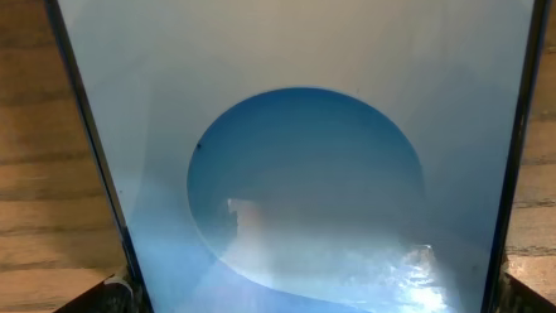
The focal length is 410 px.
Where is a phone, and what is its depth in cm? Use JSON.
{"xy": [301, 56], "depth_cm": 6.7}
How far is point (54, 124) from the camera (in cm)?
7.8
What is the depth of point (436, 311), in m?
0.088
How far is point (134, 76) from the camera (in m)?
0.070
